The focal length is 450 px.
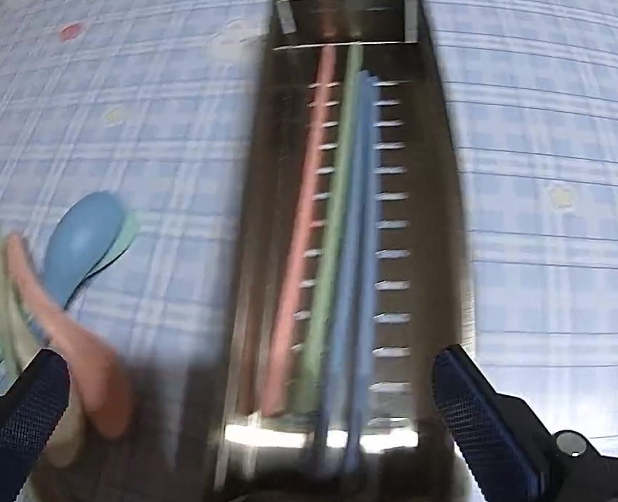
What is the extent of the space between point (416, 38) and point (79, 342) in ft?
0.891

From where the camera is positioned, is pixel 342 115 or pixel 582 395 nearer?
pixel 582 395

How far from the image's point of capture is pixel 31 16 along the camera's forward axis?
1.206 ft

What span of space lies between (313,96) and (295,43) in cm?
4.9

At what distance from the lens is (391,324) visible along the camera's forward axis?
203 mm

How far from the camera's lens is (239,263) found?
182mm

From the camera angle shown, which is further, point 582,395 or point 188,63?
point 188,63

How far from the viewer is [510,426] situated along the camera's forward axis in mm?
80

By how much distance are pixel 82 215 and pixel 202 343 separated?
9.7cm

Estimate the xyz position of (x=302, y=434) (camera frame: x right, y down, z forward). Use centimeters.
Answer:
(-0.1, 8.1, 18.7)

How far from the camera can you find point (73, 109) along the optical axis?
0.291 metres

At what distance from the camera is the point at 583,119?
0.769 ft

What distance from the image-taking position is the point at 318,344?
7.92 inches

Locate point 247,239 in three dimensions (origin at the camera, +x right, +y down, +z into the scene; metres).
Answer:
(-0.026, -0.005, 0.191)

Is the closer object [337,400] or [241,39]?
[337,400]

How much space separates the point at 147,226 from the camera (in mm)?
241

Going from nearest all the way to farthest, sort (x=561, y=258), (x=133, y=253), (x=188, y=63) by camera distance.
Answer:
(x=561, y=258), (x=133, y=253), (x=188, y=63)

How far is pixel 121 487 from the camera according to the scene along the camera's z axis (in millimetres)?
184

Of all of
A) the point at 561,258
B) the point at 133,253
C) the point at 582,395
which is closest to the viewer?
the point at 582,395

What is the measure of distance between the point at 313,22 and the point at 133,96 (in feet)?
0.445

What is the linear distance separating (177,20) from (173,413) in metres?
0.290

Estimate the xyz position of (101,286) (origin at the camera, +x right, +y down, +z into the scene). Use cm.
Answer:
(-11.4, 2.1, 22.9)

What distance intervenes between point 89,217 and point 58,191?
0.208ft
